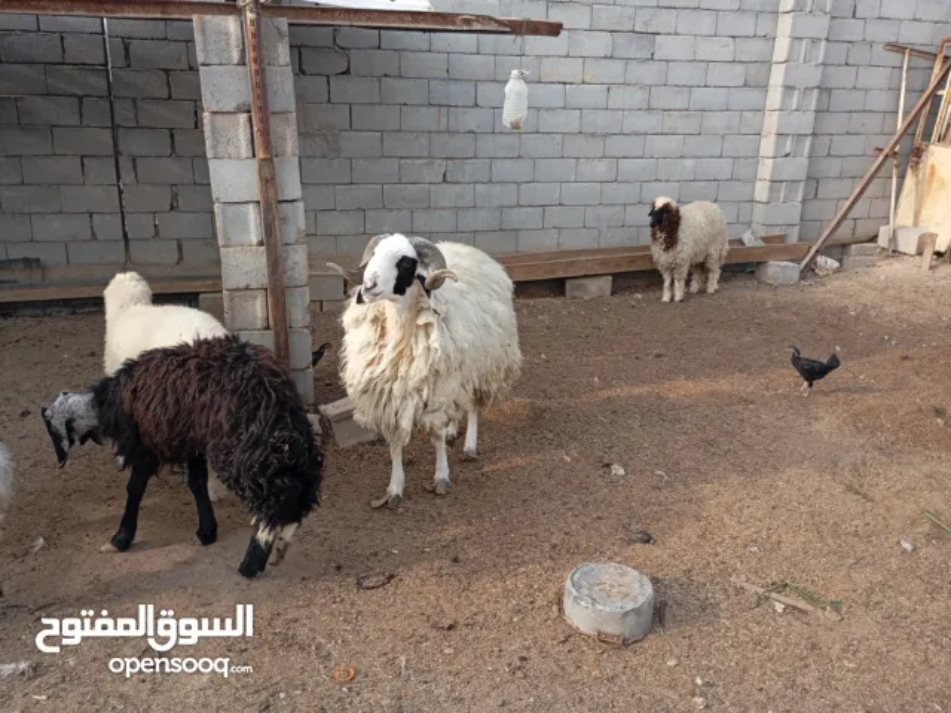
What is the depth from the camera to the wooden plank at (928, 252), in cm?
678.4
